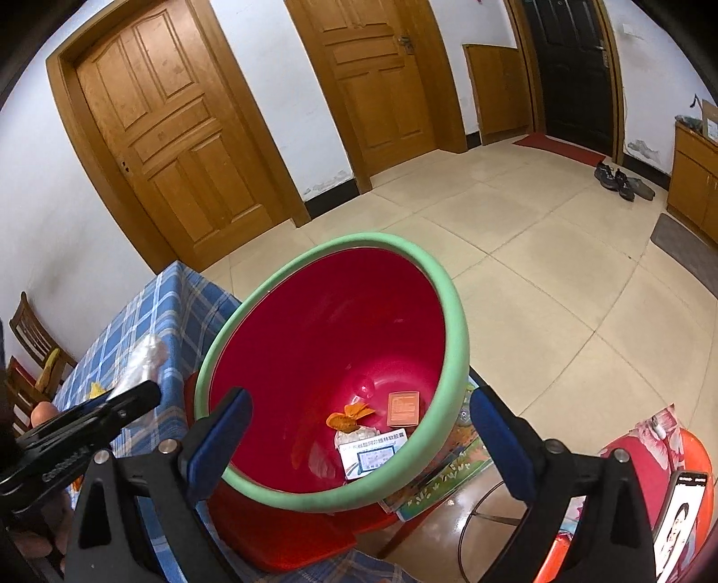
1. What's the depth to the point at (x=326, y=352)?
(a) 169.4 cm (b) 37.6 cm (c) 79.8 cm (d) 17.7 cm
b
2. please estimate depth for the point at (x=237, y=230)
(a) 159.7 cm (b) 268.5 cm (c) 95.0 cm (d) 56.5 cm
a
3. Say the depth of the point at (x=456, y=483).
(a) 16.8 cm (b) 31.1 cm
b
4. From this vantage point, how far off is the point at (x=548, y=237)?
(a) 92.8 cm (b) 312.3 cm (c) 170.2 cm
a
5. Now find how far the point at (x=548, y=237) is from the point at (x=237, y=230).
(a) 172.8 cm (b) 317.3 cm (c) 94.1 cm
a
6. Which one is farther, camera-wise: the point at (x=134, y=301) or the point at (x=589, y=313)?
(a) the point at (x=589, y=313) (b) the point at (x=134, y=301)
a
